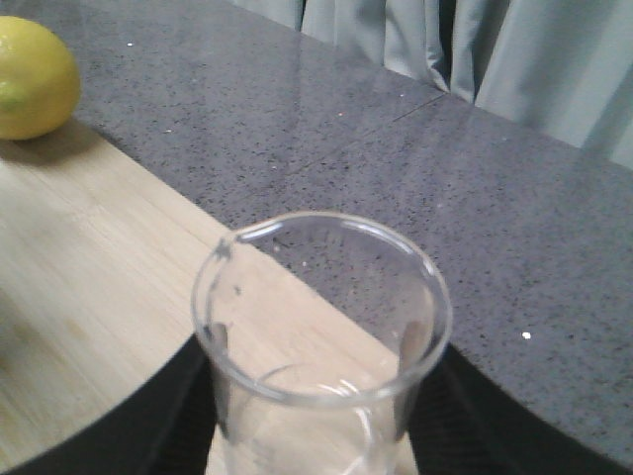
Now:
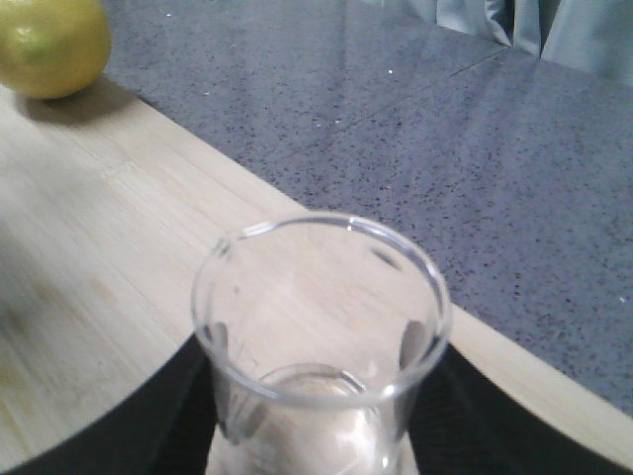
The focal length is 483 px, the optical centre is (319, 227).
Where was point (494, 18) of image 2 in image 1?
[434, 66]
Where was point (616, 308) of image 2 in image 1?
[521, 343]
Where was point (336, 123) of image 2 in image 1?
[290, 165]
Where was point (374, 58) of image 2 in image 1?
[326, 100]
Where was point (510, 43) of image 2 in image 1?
[448, 89]
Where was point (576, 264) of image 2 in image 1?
[490, 303]
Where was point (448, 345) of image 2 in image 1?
on the gripper
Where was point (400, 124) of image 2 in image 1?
[347, 167]
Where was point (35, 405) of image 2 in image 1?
[22, 438]
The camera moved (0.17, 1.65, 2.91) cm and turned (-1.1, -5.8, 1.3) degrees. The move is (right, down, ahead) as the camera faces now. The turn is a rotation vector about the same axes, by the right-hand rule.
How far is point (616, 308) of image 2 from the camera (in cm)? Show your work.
Same point in image 1: (521, 343)
Lens distortion: small
Without the rotation = (521, 343) rotated by (1.1, 5.8, -1.3) degrees = (583, 333)
Parallax in x = 583 - 616 = -33 px
Pixels from centre = 583 - 319 = 264 px
Depth = (focal length * move right - pixels from centre * move ahead) / parallax = (483 * 0.17 - 264 * 2.91) / (-33) = (82.11 - 768.24) / (-33) = -686.13 / (-33) = 20.8 cm
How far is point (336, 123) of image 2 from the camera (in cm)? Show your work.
Same point in image 1: (290, 165)
Lens distortion: small
Without the rotation = (290, 165) rotated by (1.1, 5.8, -1.3) degrees = (337, 156)
Parallax in y = 156 - 123 = 33 px
Pixels from centre = 156 - 227 = -71 px
Depth = (focal length * move down - pixels from centre * move ahead) / parallax = (483 * 1.65 - (-71) * 2.91) / 33 = (796.95 - (-206.61)) / 33 = 1003.56 / 33 = 30.4 cm
